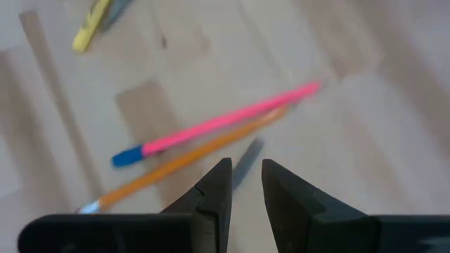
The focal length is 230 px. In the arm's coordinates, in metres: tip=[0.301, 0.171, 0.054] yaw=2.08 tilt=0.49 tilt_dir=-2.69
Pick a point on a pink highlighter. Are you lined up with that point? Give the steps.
Pink highlighter: pixel (131, 155)
Where the gripper would land: (236, 163)
Error right in the picture: about -0.079 m
Error up in the picture: about 0.005 m
Picture right, in the arm's axes = (cos(yaw), sin(yaw)) = (cos(2.08), sin(2.08)) = (-0.487, 0.873)
Picture up, in the arm's axes = (-sin(yaw), cos(yaw)) = (-0.873, -0.487)
Move = error right * picture right + error up * picture up = -0.079 * (-0.487, 0.873) + 0.005 * (-0.873, -0.487) = (0.034, -0.071) m
Target = tip + move = (0.301, 0.171) + (0.034, -0.071) = (0.335, 0.100) m
Length of the move = sqrt(0.034^2 + (-0.071)^2) = 0.079 m
Lined up (within 0.02 m)? 0.079 >= 0.02, so no
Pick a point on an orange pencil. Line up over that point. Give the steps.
Orange pencil: pixel (111, 197)
Where the gripper would land: (236, 163)
Error right in the picture: about -0.095 m
Error up in the picture: about -0.026 m
Picture right, in the arm's axes = (cos(yaw), sin(yaw)) = (cos(2.08), sin(2.08)) = (-0.487, 0.873)
Picture up, in the arm's axes = (-sin(yaw), cos(yaw)) = (-0.873, -0.487)
Move = error right * picture right + error up * picture up = -0.095 * (-0.487, 0.873) + (-0.026) * (-0.873, -0.487) = (0.069, -0.070) m
Target = tip + move = (0.301, 0.171) + (0.069, -0.070) = (0.370, 0.101) m
Length of the move = sqrt(0.069^2 + (-0.070)^2) = 0.098 m
Lined up before moving (within 0.02 m)? 0.098 >= 0.02, so no
